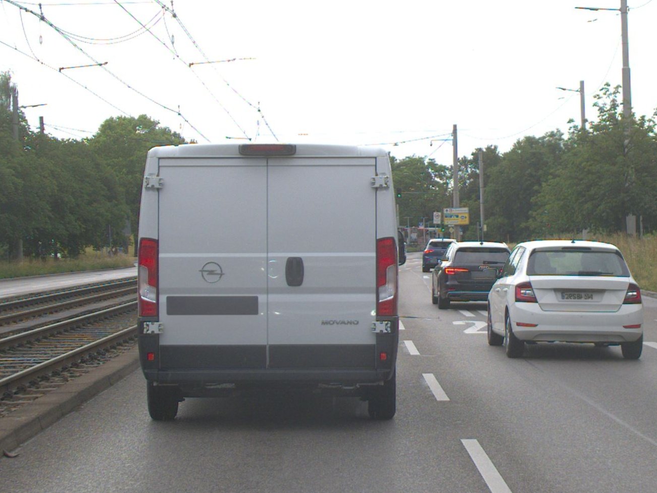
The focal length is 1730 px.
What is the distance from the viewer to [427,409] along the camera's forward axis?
15.0 metres

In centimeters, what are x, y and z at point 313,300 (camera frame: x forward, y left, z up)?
(1261, 11, -39)

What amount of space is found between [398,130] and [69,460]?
335 centimetres

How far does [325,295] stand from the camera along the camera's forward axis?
1261 centimetres

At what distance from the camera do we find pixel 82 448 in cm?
1234

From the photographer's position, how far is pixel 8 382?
18547 millimetres

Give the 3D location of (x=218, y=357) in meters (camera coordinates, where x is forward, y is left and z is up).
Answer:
(12.72, 0.81, -0.81)

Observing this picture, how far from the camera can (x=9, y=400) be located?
51.6 feet

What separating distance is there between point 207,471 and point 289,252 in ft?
7.10

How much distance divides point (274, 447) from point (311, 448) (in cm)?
29

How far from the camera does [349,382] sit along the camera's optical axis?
41.3 feet

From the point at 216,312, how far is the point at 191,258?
43 cm

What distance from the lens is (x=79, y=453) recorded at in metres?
12.1

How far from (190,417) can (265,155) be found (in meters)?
1.97

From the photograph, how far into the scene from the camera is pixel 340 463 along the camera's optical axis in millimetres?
11542

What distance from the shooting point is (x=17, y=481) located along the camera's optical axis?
10696mm

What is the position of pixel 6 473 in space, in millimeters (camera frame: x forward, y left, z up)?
(11022, 2052, -1433)

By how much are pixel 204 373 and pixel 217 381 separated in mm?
141

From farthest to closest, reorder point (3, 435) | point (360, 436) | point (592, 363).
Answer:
point (592, 363)
point (360, 436)
point (3, 435)

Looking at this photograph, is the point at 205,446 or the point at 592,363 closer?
the point at 205,446

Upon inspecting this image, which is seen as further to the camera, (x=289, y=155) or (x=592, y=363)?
(x=592, y=363)

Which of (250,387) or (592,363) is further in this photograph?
(592,363)

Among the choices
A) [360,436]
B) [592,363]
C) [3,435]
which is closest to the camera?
[3,435]
